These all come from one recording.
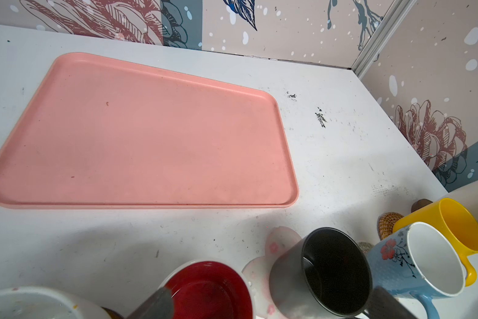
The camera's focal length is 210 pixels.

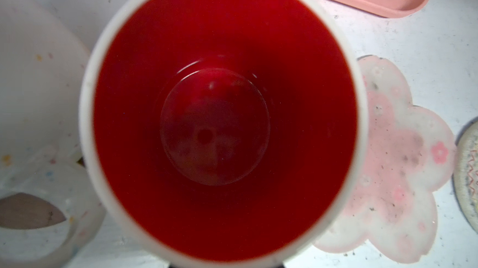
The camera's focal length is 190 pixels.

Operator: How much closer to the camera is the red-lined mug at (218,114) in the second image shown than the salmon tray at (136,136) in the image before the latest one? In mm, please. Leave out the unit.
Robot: 185
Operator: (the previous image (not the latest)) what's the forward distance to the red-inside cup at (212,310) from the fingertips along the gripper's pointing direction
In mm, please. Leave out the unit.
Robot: 82
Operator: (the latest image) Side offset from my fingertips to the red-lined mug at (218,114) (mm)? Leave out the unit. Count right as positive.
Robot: -2
